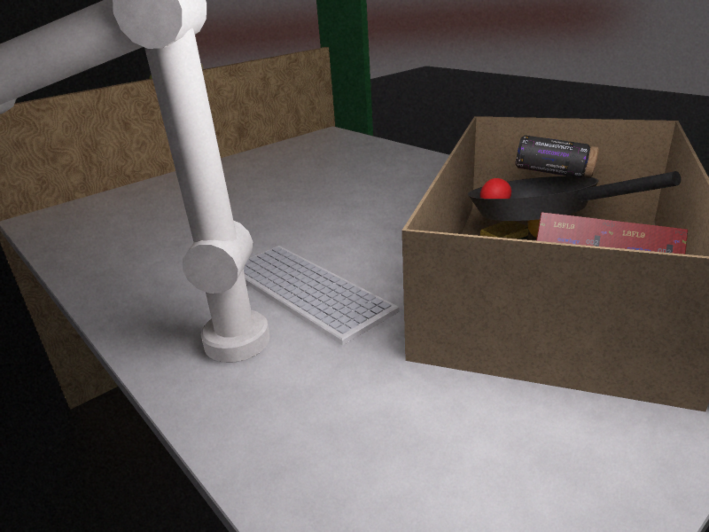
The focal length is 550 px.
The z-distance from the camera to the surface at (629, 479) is 0.63 m.
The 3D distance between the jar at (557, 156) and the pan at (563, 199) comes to 0.13 m.
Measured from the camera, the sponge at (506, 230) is 1.14 m away.
